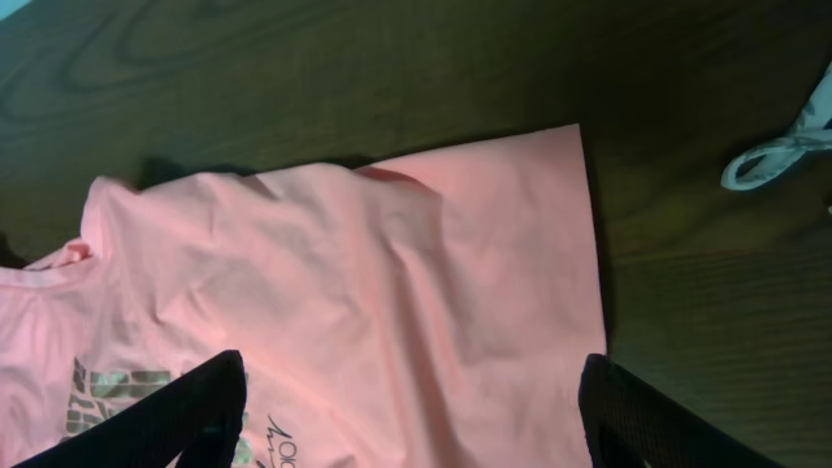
Sighting down the gripper, is the pink garment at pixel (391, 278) within 4 cm of that line?
No
if the hand moves 9 cm straight ahead, does it still fall short of the pink garment
Yes
